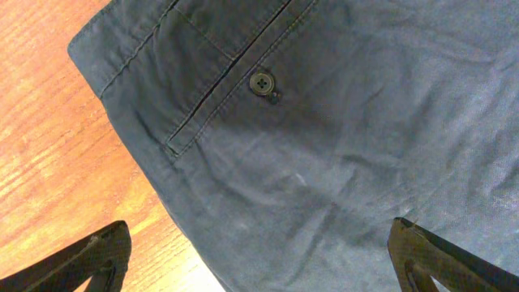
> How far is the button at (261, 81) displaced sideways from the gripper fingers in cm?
right by 0.2
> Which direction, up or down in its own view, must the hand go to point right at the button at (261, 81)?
up
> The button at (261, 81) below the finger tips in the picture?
no
